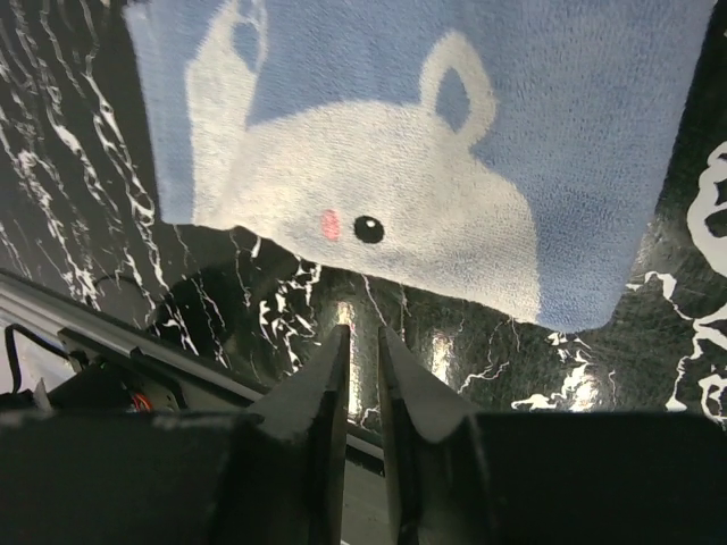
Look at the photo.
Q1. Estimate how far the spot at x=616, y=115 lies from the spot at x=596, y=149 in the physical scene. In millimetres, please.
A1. 11 mm

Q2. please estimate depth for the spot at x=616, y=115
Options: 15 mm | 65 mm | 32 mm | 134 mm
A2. 134 mm

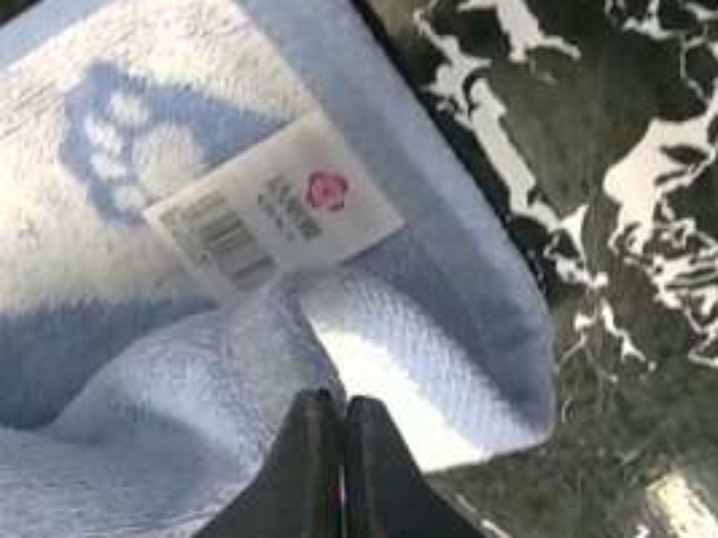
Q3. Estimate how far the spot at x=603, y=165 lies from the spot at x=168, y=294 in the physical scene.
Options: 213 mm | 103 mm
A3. 103 mm

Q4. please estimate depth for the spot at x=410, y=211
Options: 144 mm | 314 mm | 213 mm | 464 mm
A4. 213 mm

